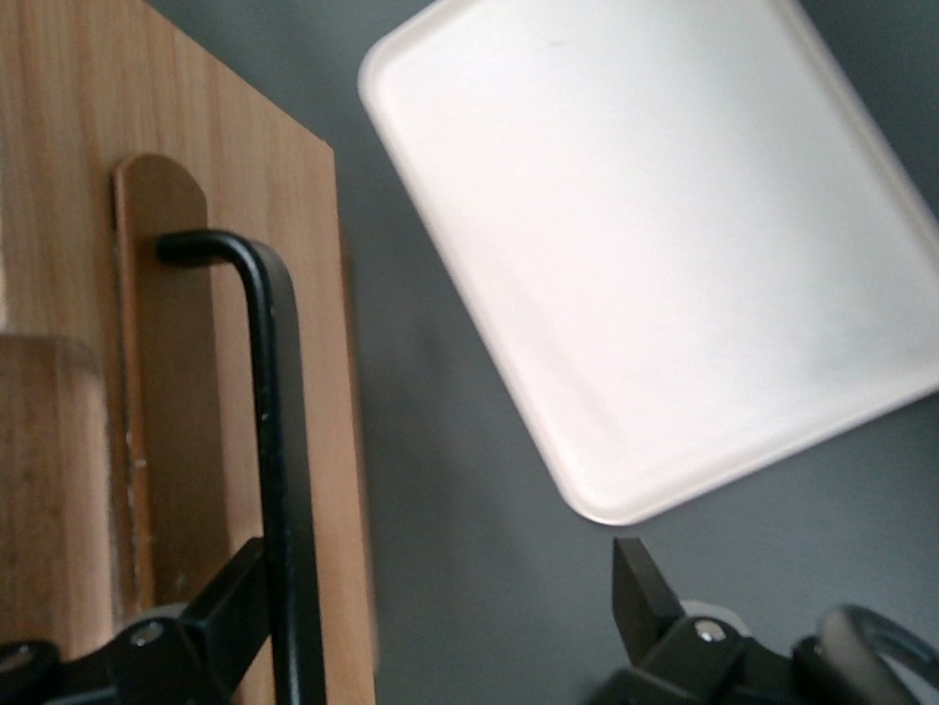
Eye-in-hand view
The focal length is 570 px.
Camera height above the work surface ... 39 cm.
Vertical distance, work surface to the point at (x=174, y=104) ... 25 cm.
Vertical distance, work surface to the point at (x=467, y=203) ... 0 cm.
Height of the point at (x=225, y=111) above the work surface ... 22 cm.
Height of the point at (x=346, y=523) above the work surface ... 18 cm.
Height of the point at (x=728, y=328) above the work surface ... 0 cm.
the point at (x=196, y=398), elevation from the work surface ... 26 cm.
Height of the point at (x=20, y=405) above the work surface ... 27 cm.
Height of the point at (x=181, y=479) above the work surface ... 26 cm.
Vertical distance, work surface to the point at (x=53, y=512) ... 27 cm.
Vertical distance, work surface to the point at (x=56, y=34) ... 28 cm.
